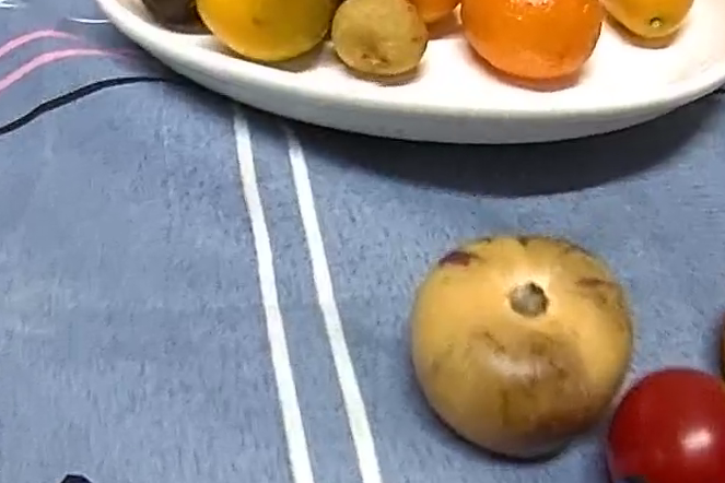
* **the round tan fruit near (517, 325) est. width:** 4.3 centimeters
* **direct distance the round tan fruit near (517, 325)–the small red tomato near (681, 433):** 3.7 centimeters
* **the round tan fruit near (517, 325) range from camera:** 12.0 centimeters
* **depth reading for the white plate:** 15.0 centimeters
